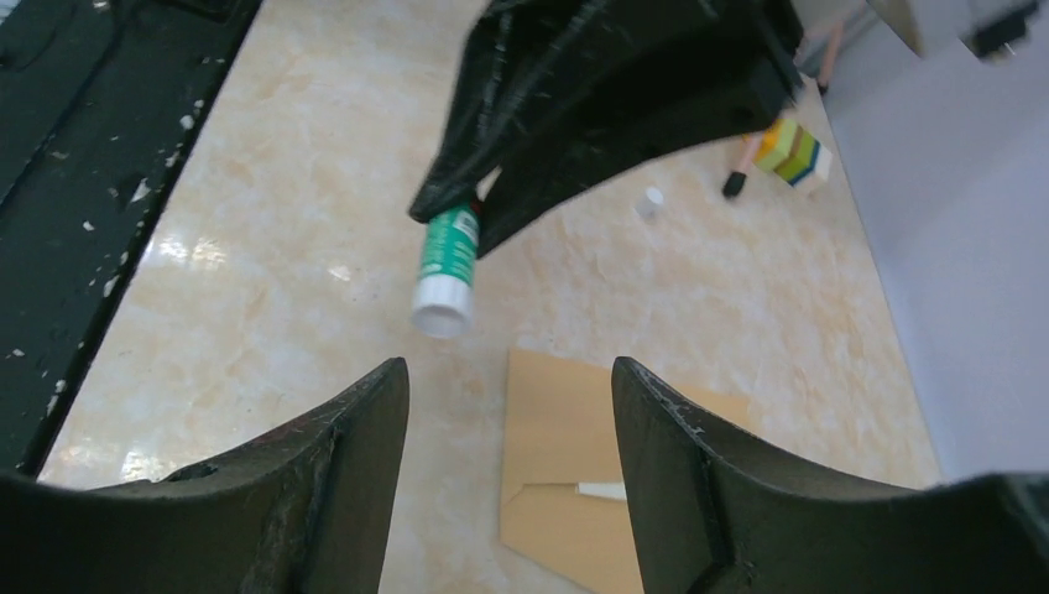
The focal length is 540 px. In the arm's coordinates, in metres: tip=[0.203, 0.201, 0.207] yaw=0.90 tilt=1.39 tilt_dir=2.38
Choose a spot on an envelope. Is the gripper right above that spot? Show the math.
Envelope: at (562, 526)
Spot straight below the gripper: (365, 485)
Error right in the picture ~ 0.125 m
Error up in the picture ~ -0.017 m
Picture right, in the arm's axes = (cos(yaw), sin(yaw)) = (cos(0.90), sin(0.90)) = (0.622, 0.783)
Picture up, in the arm's axes = (-sin(yaw), cos(yaw)) = (-0.783, 0.622)
Move = error right * picture right + error up * picture up = 0.125 * (0.622, 0.783) + (-0.017) * (-0.783, 0.622) = (0.091, 0.087) m
Goal = tip + move = (0.203, 0.201) + (0.091, 0.087) = (0.294, 0.288) m
Distance to move = sqrt(0.091**2 + 0.087**2) = 0.126 m
Lined up (within 0.02 m)? 0.126 >= 0.02, so no
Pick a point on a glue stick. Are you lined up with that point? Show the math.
Glue stick: at (442, 303)
Spot straight below the gripper: (365, 485)
Error right in the picture ~ -0.016 m, after correcting for the viewing angle (in raw pixels, the point is right of the landing spot)
Error up in the picture ~ 0.025 m
Picture right, in the arm's axes = (cos(yaw), sin(yaw)) = (cos(0.90), sin(0.90)) = (0.622, 0.783)
Picture up, in the arm's axes = (-sin(yaw), cos(yaw)) = (-0.783, 0.622)
Move = error right * picture right + error up * picture up = -0.016 * (0.622, 0.783) + 0.025 * (-0.783, 0.622) = (-0.030, 0.003) m
Goal = tip + move = (0.203, 0.201) + (-0.030, 0.003) = (0.173, 0.204) m
Distance to move = sqrt((-0.030)**2 + 0.003**2) = 0.030 m
Lined up (within 0.02 m)? 0.030 >= 0.02, so no
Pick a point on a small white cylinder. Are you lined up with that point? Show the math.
Small white cylinder: at (650, 204)
Spot straight below the gripper: (365, 485)
Error right in the picture ~ 0.219 m
Error up in the picture ~ 0.261 m
Picture right, in the arm's axes = (cos(yaw), sin(yaw)) = (cos(0.90), sin(0.90)) = (0.622, 0.783)
Picture up, in the arm's axes = (-sin(yaw), cos(yaw)) = (-0.783, 0.622)
Move = error right * picture right + error up * picture up = 0.219 * (0.622, 0.783) + 0.261 * (-0.783, 0.622) = (-0.068, 0.334) m
Goal = tip + move = (0.203, 0.201) + (-0.068, 0.334) = (0.135, 0.535) m
Distance to move = sqrt((-0.068)**2 + 0.334**2) = 0.341 m
Lined up (within 0.02 m)? 0.341 >= 0.02, so no
